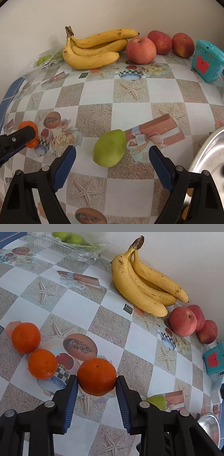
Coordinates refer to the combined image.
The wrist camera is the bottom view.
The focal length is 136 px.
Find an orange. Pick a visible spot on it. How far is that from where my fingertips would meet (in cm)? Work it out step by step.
Where the fingertips would meet: at (95, 378), depth ≈ 13.1 cm
Orange: at (97, 376), depth ≈ 10.9 cm
Forward = object depth - fingertip depth = 10.9 - 13.1 = -2.2 cm
Right of the fingertips ≈ 0.2 cm
Down from the fingertips ≈ -0.7 cm
Straight-line distance = √(forward² + right² + down²) = √((-2.2)² + 0.2² + (-0.7)²) = 2.3 cm
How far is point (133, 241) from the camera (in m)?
0.273
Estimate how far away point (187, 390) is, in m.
0.233
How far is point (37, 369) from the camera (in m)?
0.139
